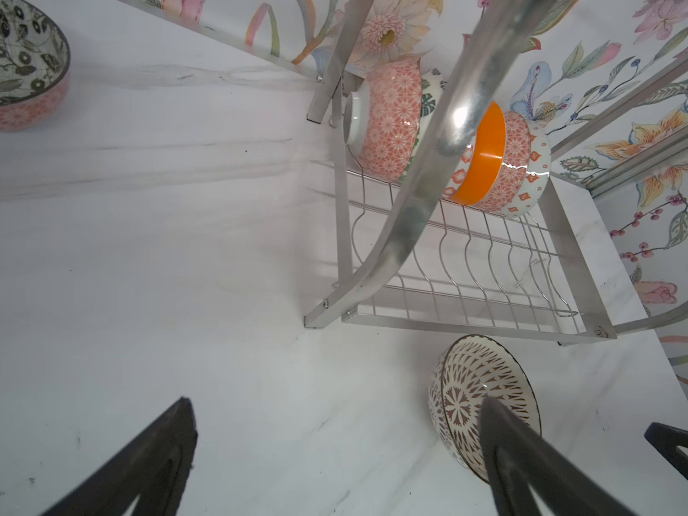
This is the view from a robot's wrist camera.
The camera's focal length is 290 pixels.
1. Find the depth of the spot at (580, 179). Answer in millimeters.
725 millimeters
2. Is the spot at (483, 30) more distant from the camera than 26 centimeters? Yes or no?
no
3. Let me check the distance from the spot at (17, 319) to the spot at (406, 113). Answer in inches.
13.2 inches
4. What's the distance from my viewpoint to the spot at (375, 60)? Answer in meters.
0.460 meters
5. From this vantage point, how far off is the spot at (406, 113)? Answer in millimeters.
265 millimeters
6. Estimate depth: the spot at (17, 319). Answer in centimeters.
19.6 centimeters
